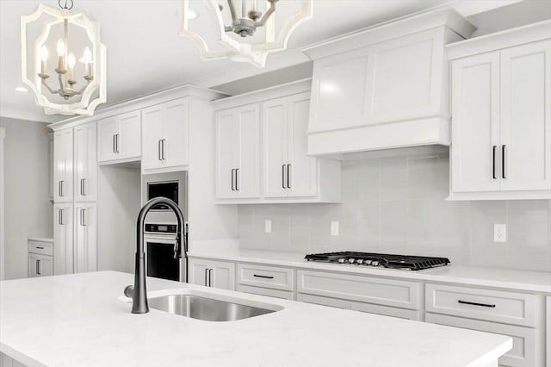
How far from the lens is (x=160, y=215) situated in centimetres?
489

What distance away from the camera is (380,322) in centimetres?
168

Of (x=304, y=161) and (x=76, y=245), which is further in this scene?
(x=76, y=245)

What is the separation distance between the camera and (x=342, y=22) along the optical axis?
3.54m

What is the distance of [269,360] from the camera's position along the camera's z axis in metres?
1.28

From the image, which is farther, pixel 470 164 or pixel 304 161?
pixel 304 161

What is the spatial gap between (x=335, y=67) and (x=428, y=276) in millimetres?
1605

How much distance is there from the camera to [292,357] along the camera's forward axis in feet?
4.29

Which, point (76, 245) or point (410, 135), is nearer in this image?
point (410, 135)

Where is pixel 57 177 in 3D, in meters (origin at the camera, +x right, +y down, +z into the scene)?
(-2.84, -0.07, 6.44)

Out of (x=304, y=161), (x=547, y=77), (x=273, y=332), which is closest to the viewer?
(x=273, y=332)

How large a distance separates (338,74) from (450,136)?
926 millimetres

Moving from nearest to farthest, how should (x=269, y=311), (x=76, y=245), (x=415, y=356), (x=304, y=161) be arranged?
(x=415, y=356) → (x=269, y=311) → (x=304, y=161) → (x=76, y=245)

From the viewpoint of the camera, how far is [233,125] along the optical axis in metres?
4.48

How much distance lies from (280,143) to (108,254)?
291cm

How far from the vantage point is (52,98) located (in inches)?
257

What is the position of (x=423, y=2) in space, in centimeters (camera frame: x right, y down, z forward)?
(94, -116, 316)

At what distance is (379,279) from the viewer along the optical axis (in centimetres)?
302

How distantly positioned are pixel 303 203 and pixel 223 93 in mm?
1377

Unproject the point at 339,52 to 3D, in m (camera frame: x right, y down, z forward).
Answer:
(0.45, -0.92, 3.51)

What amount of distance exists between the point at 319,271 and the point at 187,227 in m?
1.61

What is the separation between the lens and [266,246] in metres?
4.53

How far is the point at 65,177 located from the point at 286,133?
142 inches
